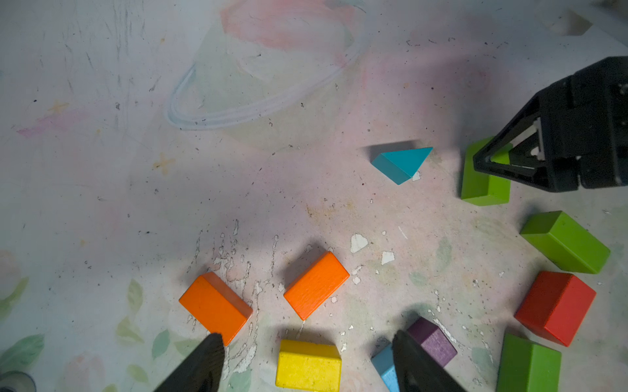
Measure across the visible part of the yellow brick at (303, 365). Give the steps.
Actual size ≈ 5.6 cm
Opposite edges: (278, 362), (340, 370)
Apparent size = √((340 − 278)² + (370 − 362)²) = 63 px
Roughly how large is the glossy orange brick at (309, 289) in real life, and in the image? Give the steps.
Actual size ≈ 5.8 cm
Opposite edges: (292, 307), (339, 262)
Apparent size = √((339 − 292)² + (307 − 262)²) = 65 px
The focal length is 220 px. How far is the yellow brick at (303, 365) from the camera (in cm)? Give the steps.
Distance = focal length × actual size / apparent size = 220 × 5.6 / 63 = 19.6 cm
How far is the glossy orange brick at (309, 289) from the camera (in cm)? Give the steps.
Distance = focal length × actual size / apparent size = 220 × 5.8 / 65 = 19.6 cm
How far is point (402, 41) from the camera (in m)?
0.27
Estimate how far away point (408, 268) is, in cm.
23.8
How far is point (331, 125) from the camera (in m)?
0.25
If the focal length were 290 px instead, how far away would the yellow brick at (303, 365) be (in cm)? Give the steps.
Distance = focal length × actual size / apparent size = 290 × 5.6 / 63 = 25.8 cm
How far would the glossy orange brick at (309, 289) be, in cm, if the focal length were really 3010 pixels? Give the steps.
Distance = focal length × actual size / apparent size = 3010 × 5.8 / 65 = 268.6 cm
